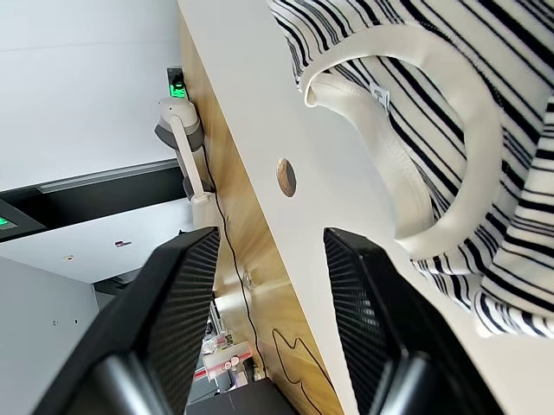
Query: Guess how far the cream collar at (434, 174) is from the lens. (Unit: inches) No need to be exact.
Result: 6 inches
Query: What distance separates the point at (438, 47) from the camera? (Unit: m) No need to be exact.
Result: 0.13 metres
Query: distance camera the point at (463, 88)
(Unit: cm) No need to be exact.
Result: 12 centimetres
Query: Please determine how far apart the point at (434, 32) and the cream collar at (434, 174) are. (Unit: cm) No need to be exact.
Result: 7 centimetres
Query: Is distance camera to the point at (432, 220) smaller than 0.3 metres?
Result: yes
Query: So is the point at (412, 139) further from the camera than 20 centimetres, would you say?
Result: no
